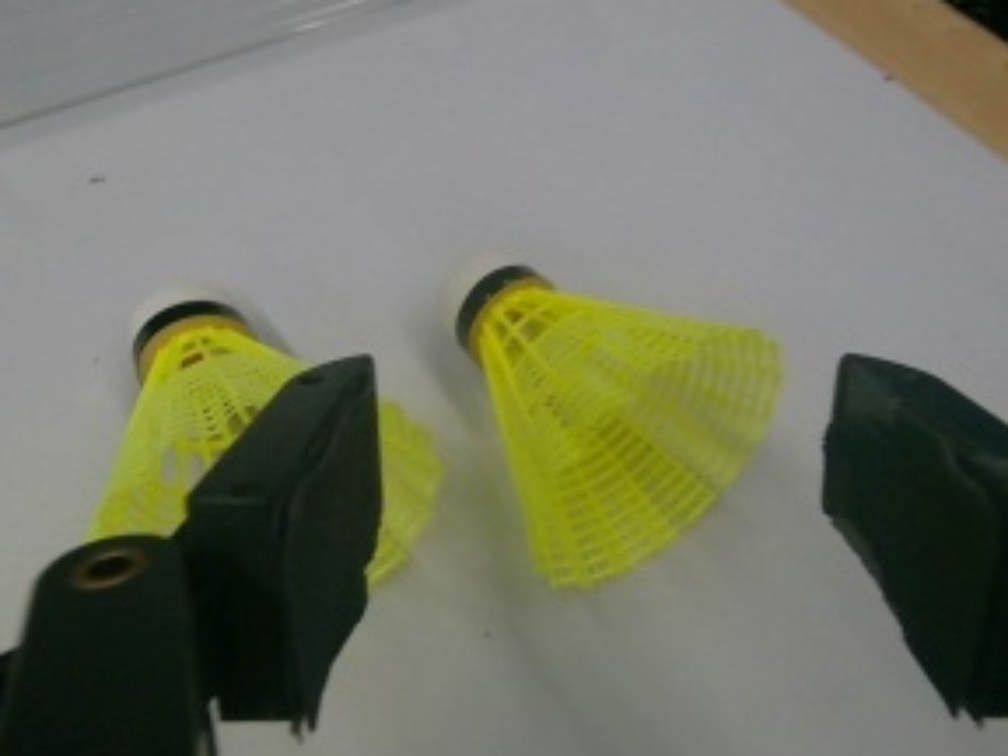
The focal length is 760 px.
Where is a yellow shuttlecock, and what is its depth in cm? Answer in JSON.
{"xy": [628, 484], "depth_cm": 17.8}
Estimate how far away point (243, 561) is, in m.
0.07
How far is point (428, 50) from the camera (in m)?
0.26
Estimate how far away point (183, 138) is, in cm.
22.9
